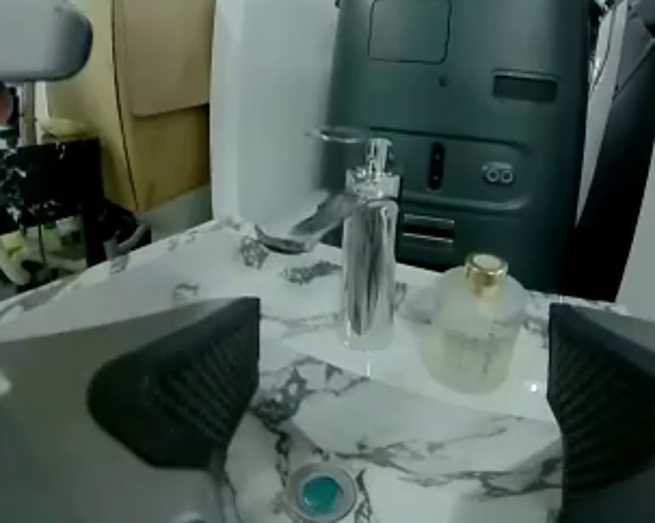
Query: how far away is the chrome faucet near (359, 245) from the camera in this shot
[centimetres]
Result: Close to 24.5 centimetres.
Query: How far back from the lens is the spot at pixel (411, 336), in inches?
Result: Roughly 11.4 inches from the viewpoint.
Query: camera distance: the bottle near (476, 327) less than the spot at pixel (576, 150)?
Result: Yes.
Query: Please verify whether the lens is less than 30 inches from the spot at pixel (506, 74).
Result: Yes.
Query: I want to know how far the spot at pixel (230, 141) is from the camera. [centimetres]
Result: Approximately 68.5 centimetres.
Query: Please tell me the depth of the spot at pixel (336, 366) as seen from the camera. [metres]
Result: 0.280 metres, roughly.
